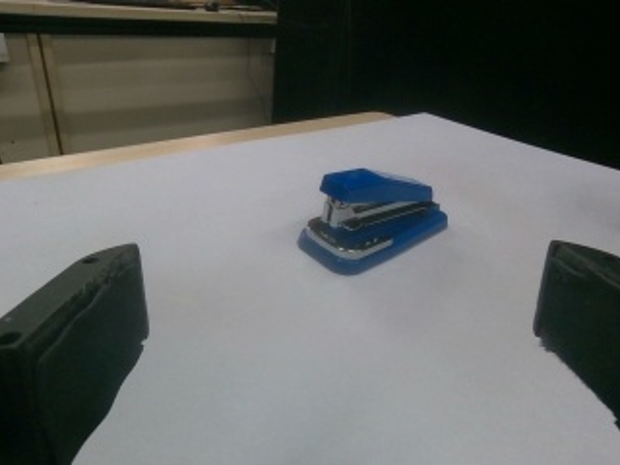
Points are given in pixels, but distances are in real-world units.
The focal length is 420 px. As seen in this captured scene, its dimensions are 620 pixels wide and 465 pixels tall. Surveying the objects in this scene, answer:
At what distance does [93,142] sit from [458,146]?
4.348ft

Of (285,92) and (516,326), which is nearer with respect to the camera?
(516,326)

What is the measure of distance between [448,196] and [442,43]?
845mm

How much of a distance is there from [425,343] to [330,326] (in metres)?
0.055

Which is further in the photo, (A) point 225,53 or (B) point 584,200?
(A) point 225,53

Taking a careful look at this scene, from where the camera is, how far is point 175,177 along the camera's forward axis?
40.1 cm

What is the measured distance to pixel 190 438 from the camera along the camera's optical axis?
0.174 meters

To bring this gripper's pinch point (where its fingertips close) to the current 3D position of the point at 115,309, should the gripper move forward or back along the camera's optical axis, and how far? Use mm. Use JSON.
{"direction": "back", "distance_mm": 38}

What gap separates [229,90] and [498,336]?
1.717 m

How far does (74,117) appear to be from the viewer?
1390 mm

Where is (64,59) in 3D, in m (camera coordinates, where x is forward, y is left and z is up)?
(1.301, 0.776, 0.549)

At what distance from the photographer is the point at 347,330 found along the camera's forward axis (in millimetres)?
244

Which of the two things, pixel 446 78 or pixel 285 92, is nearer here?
pixel 446 78

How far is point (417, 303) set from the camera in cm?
27.4

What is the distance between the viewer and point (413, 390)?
211 millimetres

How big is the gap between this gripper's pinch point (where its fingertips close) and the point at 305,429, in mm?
107

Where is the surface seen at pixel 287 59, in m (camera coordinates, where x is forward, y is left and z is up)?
(1.707, 0.092, 0.706)

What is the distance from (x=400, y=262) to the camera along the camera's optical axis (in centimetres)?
31.3

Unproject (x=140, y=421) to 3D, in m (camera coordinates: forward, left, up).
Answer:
(0.179, 0.073, -0.082)

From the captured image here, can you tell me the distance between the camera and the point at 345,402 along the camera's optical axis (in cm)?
20.0

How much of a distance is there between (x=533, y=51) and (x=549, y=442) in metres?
0.966

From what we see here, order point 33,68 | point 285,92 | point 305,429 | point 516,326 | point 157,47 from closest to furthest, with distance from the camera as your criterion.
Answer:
point 305,429, point 516,326, point 33,68, point 157,47, point 285,92

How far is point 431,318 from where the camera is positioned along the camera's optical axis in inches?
10.28

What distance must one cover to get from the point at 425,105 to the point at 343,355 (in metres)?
1.096

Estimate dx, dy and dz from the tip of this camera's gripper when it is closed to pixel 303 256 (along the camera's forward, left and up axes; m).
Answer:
(0.192, 0.012, -0.010)

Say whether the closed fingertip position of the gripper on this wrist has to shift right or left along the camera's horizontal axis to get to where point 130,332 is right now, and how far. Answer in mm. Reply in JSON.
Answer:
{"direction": "left", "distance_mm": 41}

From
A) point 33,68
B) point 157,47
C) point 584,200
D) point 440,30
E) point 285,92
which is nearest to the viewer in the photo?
point 584,200
